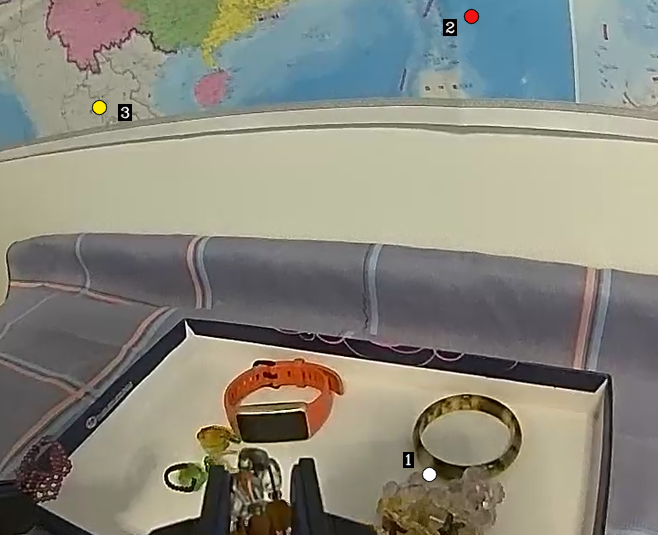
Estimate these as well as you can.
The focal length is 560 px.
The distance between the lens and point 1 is 0.277 m.
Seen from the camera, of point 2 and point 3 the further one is point 3.
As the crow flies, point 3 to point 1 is 0.440 m.
